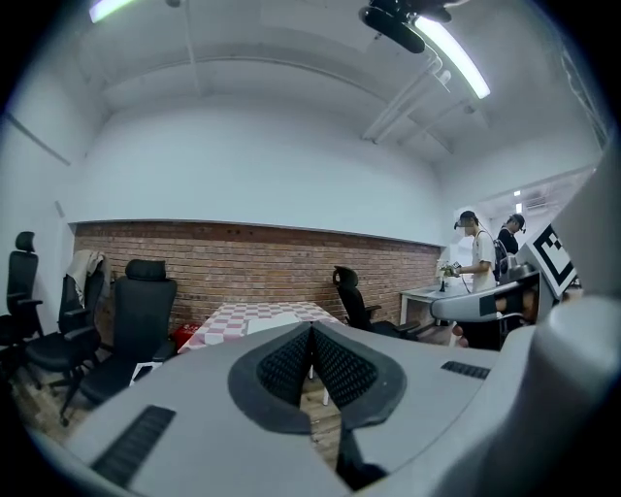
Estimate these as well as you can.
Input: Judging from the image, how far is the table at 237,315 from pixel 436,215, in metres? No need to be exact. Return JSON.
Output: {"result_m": 3.1}
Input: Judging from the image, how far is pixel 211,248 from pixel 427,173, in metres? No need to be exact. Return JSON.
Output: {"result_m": 3.5}
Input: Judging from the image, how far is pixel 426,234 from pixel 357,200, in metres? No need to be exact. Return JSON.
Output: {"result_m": 1.3}
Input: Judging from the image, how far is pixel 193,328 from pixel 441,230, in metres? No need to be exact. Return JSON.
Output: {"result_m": 3.6}
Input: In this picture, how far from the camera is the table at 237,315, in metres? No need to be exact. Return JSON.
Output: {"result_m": 0.9}
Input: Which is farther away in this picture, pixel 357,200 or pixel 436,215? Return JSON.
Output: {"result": "pixel 436,215"}
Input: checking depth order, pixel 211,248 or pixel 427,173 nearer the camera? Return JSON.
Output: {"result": "pixel 211,248"}
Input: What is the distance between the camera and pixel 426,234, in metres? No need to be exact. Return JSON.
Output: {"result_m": 1.9}
